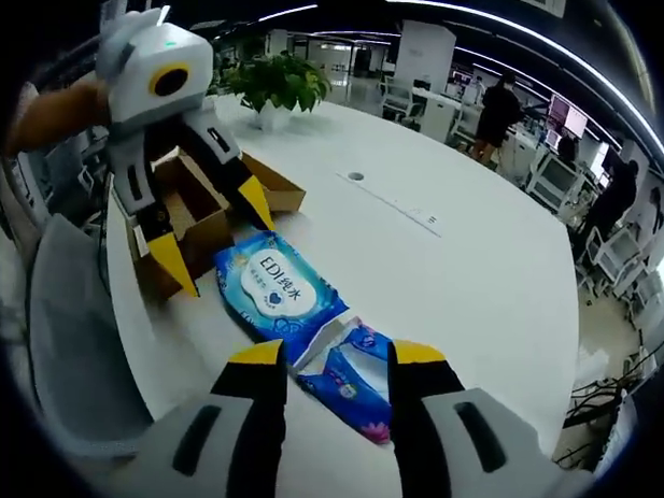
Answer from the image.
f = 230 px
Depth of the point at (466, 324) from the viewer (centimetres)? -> 29.0
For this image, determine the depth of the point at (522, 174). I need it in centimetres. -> 189.9
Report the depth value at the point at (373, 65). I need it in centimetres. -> 428.0
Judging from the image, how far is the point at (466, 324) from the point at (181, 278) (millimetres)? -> 360
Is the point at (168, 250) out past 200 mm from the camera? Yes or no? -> no
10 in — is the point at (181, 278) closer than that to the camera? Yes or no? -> yes
